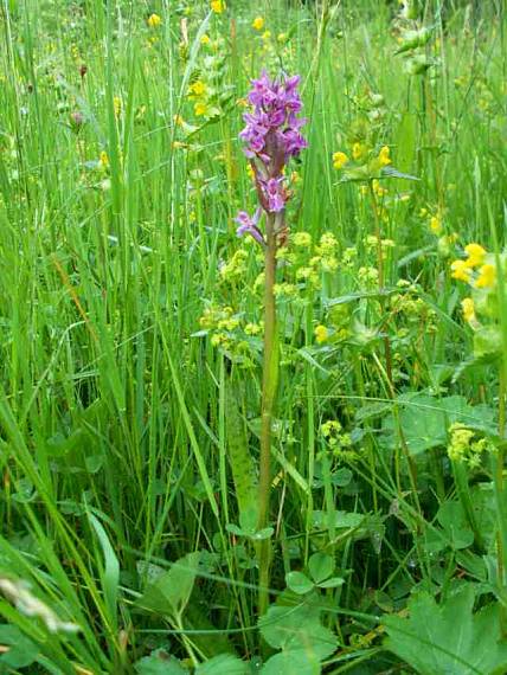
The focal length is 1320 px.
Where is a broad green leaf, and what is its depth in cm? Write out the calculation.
Position in the image: (108, 569)
Edges: (92, 514), (115, 622)
Size in pixels = sqrt((115 - 92)^2 + (622 - 514)^2) = 110 px
Physical size: about 5.2 cm
Depth = focal length * physical size / size in pixels = 1320 * 5.2 / 110 = 62.4 cm
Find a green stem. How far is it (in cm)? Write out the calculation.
Position in the image: (268, 404)
Edges: (261, 614), (271, 216)
Size in pixels = sqrt((271 - 261)^2 + (614 - 216)^2) = 398 px
Physical size: about 19.5 cm
Depth = focal length * physical size / size in pixels = 1320 * 19.5 / 398 = 64.7 cm
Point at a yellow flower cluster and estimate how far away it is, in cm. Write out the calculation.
Position in the image: (467, 445)
Edges: (449, 430), (480, 458)
Size in pixels = sqrt((480 - 449)^2 + (458 - 430)^2) = 42 px
Physical size: about 2.1 cm
Depth = focal length * physical size / size in pixels = 1320 * 2.1 / 42 = 66.0 cm
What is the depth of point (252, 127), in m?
0.657
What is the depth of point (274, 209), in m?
0.649
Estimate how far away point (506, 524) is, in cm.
60.6
